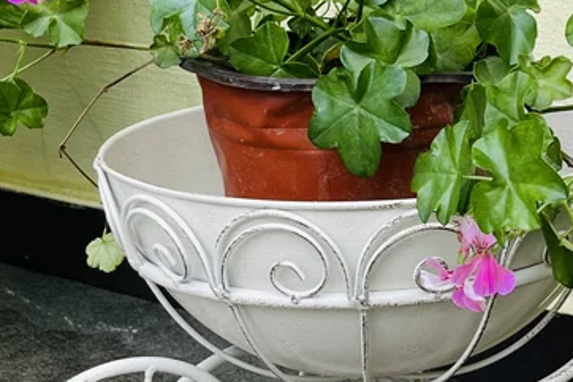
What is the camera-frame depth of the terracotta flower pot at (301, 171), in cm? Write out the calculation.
Opposite edges: (184, 66), (466, 84)
Physical size across the line of sight ≈ 22.0 cm
Apparent size = √((466 - 184)² + (84 - 66)²) = 283 px
Focal length ≈ 1350 px
Distance from the camera = focal length · physical size / apparent size = 1350 · 22.0 / 283 = 104.9 cm
